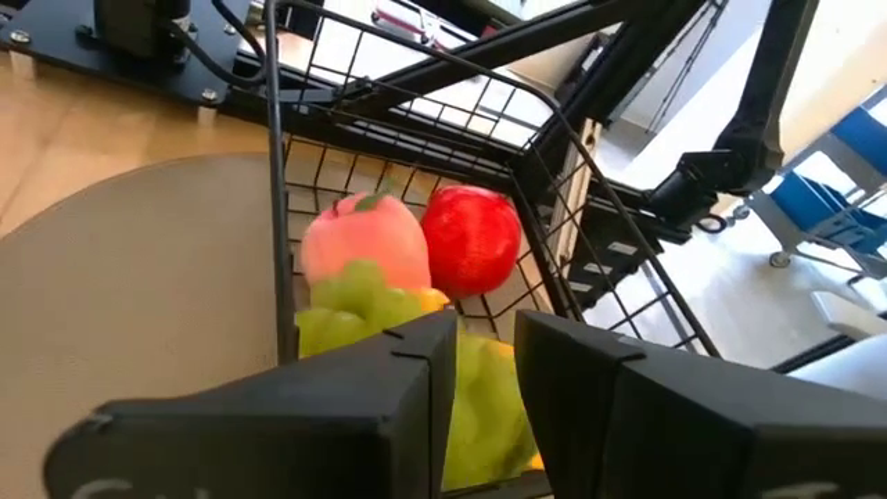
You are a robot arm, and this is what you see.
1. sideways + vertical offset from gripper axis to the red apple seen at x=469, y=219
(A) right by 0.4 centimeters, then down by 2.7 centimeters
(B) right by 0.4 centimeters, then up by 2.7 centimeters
A
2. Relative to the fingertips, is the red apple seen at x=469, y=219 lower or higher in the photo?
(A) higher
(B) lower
A
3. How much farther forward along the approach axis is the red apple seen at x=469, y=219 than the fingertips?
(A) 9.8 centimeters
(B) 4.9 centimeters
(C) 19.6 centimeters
C
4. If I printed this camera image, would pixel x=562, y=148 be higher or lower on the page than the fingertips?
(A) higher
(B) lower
A
